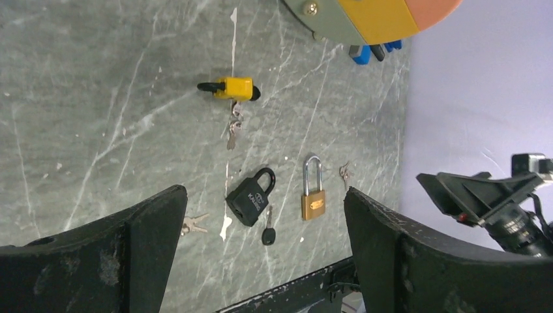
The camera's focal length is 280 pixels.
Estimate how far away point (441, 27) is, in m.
0.793
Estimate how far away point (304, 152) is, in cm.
51.0
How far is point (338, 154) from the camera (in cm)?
58.4
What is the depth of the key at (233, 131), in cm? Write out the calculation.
Real size ≈ 4.0 cm
Opposite edges: (232, 148), (235, 120)
Apparent size = √((235 - 232)² + (148 - 120)²) = 28 px
Depth = focal length · real size / apparent size = 280 · 4.0 / 28 = 40.0 cm
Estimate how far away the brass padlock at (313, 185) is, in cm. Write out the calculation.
Real size ≈ 11.8 cm
Opposite edges: (313, 154), (313, 218)
Apparent size = 218 - 154 = 64 px
Depth = focal length · real size / apparent size = 280 · 11.8 / 64 = 51.6 cm
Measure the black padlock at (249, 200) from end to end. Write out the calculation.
Real size ≈ 8.9 cm
Opposite edges: (235, 215), (274, 175)
Apparent size = √((274 - 235)² + (215 - 175)²) = 56 px
